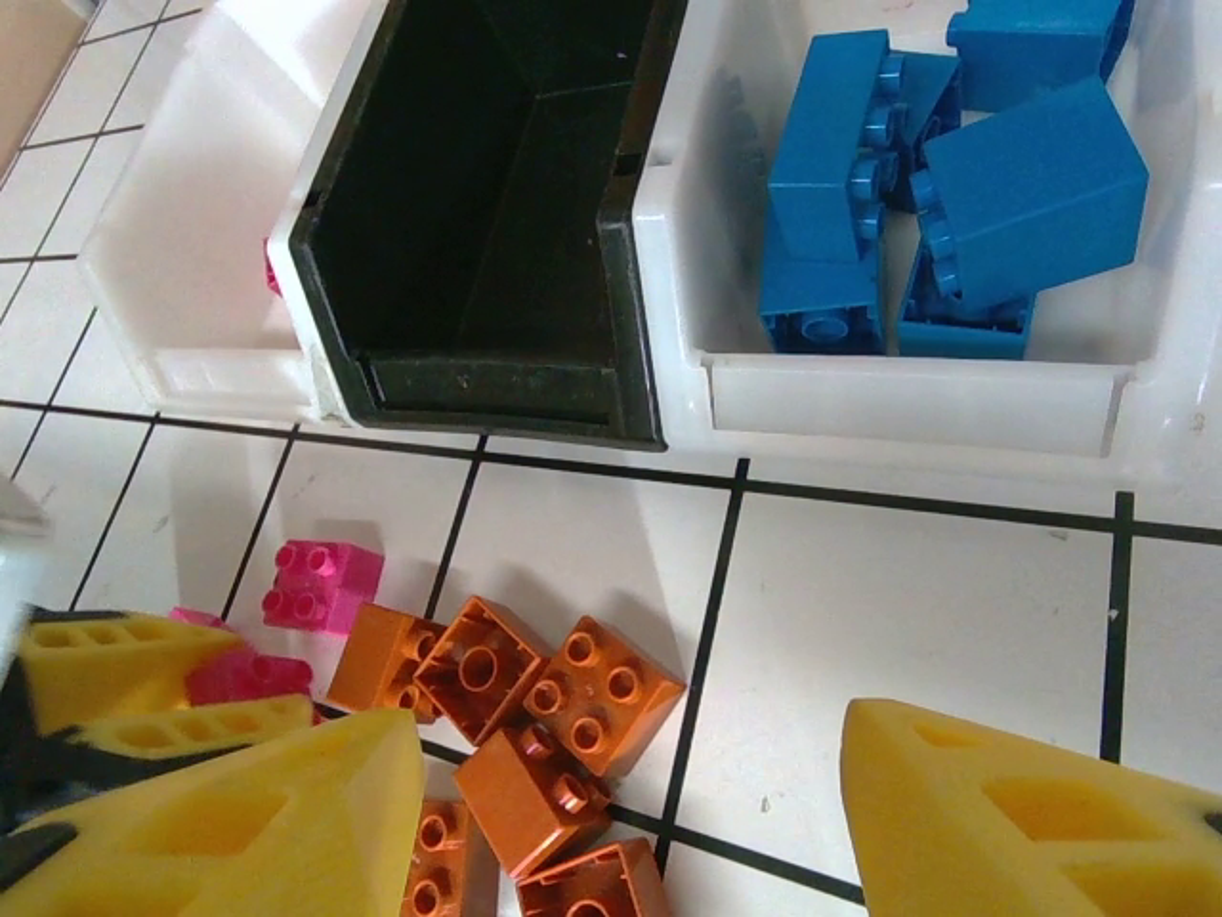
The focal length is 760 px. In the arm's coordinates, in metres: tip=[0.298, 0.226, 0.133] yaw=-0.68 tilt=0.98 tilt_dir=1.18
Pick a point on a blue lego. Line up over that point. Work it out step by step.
Blue lego: pixel (1024, 48)
Spot straight below the gripper: (816, 788)
Error right in the picture ≈ 0.091 m
Error up in the picture ≈ 0.188 m
Picture right, in the arm's axes = (cos(yaw), sin(yaw)) = (cos(-0.68), sin(-0.68)) = (0.778, -0.629)
Picture up, in the arm's axes = (-sin(yaw), cos(yaw)) = (0.629, 0.778)
Move = error right * picture right + error up * picture up = 0.091 * (0.778, -0.629) + 0.188 * (0.629, 0.778) = (0.189, 0.089) m
Goal = tip + move = (0.298, 0.226) + (0.189, 0.089) = (0.487, 0.315) m
Distance to move = sqrt(0.189^2 + 0.089^2) = 0.209 m
Lined up before moving (within 0.02 m)? 0.209 >= 0.02, so no
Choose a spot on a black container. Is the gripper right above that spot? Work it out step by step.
Black container: pixel (464, 253)
Spot straight below the gripper: (816, 788)
Error right in the picture ≈ -0.106 m
Error up in the picture ≈ 0.197 m
Picture right, in the arm's axes = (cos(yaw), sin(yaw)) = (cos(-0.68), sin(-0.68)) = (0.778, -0.629)
Picture up, in the arm's axes = (-sin(yaw), cos(yaw)) = (0.629, 0.778)
Move = error right * picture right + error up * picture up = -0.106 * (0.778, -0.629) + 0.197 * (0.629, 0.778) = (0.041, 0.220) m
Goal = tip + move = (0.298, 0.226) + (0.041, 0.220) = (0.339, 0.446) m
Distance to move = sqrt(0.041^2 + 0.220^2) = 0.224 m
Lined up (within 0.02 m)? 0.224 >= 0.02, so no
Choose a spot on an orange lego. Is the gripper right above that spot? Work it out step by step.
Orange lego: pixel (604, 698)
Spot straight below the gripper: (816, 788)
Error right in the picture ≈ -0.050 m
Error up in the picture ≈ 0.024 m
Picture right, in the arm's axes = (cos(yaw), sin(yaw)) = (cos(-0.68), sin(-0.68)) = (0.778, -0.629)
Picture up, in the arm's axes = (-sin(yaw), cos(yaw)) = (0.629, 0.778)
Move = error right * picture right + error up * picture up = -0.050 * (0.778, -0.629) + 0.024 * (0.629, 0.778) = (-0.024, 0.050) m
Goal = tip + move = (0.298, 0.226) + (-0.024, 0.050) = (0.274, 0.276) m
Distance to move = sqrt((-0.024)^2 + 0.050^2) = 0.055 m
Lined up (within 0.02 m)? 0.055 >= 0.02, so no
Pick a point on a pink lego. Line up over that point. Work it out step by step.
Pink lego: pixel (325, 577)
Spot straight below the gripper: (816, 788)
Error right in the picture ≈ -0.155 m
Error up in the picture ≈ 0.072 m
Picture right, in the arm's axes = (cos(yaw), sin(yaw)) = (cos(-0.68), sin(-0.68)) = (0.778, -0.629)
Picture up, in the arm's axes = (-sin(yaw), cos(yaw)) = (0.629, 0.778)
Move = error right * picture right + error up * picture up = -0.155 * (0.778, -0.629) + 0.072 * (0.629, 0.778) = (-0.075, 0.154) m
Goal = tip + move = (0.298, 0.226) + (-0.075, 0.154) = (0.223, 0.380) m
Distance to move = sqrt((-0.075)^2 + 0.154^2) = 0.171 m
Lined up before moving (within 0.02 m)? 0.171 >= 0.02, so no
